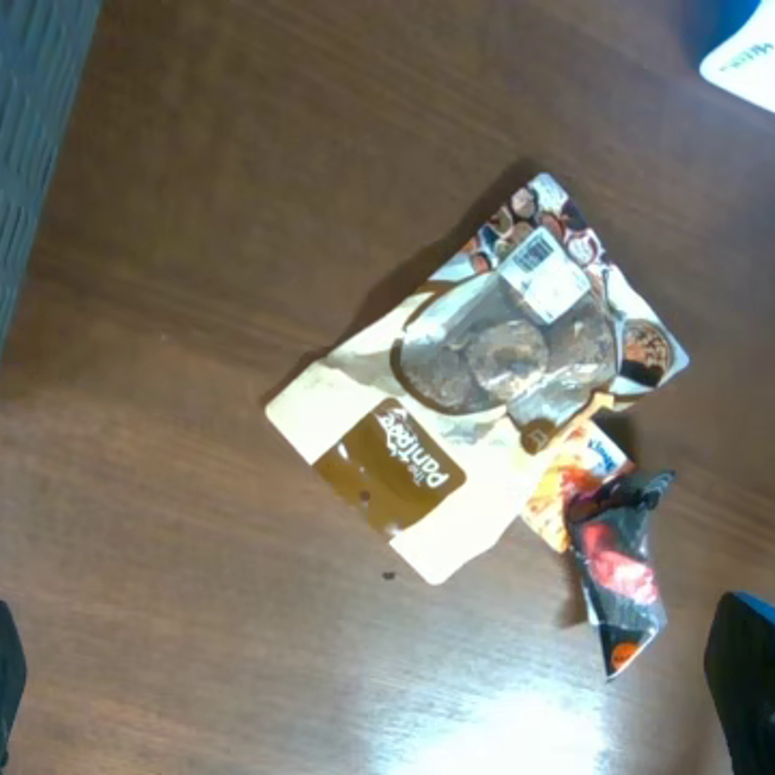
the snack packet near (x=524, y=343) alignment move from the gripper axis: 9 cm right, 9 cm down
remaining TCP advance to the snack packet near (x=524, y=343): 33 cm
